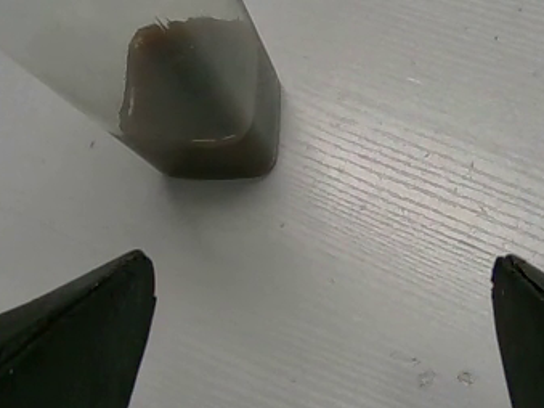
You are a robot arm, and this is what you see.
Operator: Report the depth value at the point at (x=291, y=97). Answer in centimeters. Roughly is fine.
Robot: 28
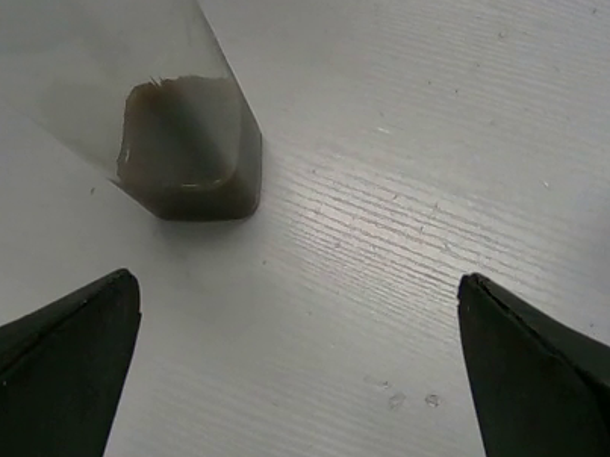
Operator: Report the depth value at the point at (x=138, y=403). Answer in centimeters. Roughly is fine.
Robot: 26
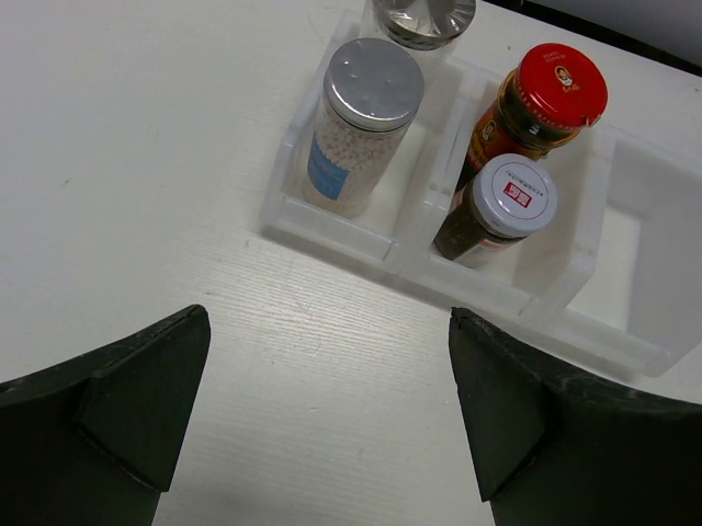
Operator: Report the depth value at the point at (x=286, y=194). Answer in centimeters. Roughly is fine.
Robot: 33
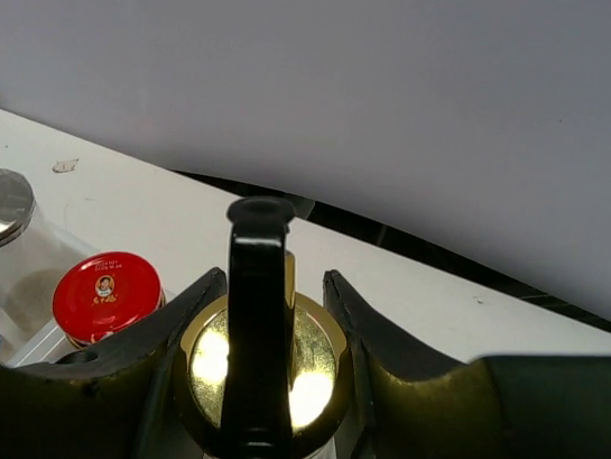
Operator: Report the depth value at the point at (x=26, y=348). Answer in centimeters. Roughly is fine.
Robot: 30
